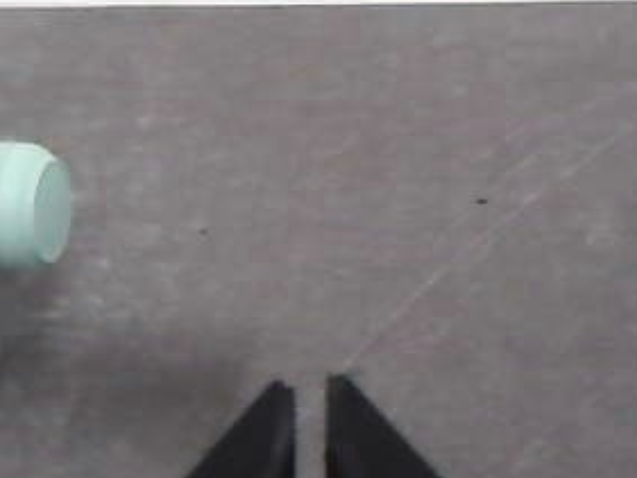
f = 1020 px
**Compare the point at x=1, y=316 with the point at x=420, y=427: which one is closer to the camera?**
point at x=420, y=427

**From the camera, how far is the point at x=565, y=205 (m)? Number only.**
0.469

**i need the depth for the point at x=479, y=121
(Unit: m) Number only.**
0.547

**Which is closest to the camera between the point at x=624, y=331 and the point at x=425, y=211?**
point at x=624, y=331

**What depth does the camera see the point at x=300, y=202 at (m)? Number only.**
0.474

